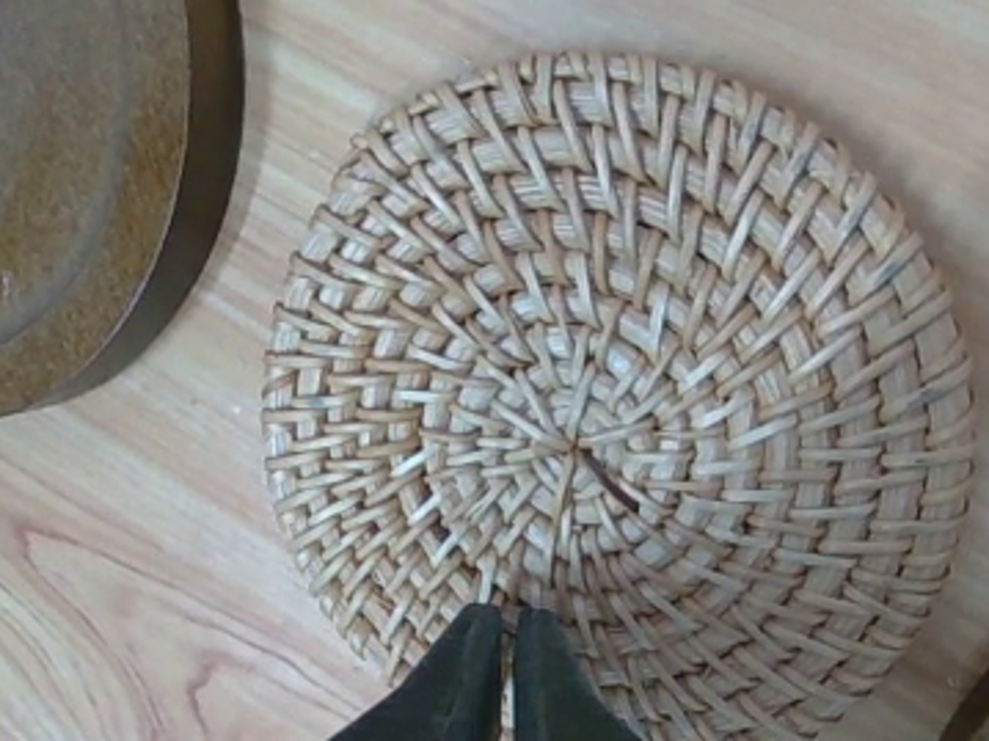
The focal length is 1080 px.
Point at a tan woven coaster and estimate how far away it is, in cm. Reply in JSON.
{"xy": [621, 356], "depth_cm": 13.7}
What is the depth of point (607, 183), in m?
0.131
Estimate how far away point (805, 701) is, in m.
0.141
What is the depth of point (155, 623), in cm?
18.1
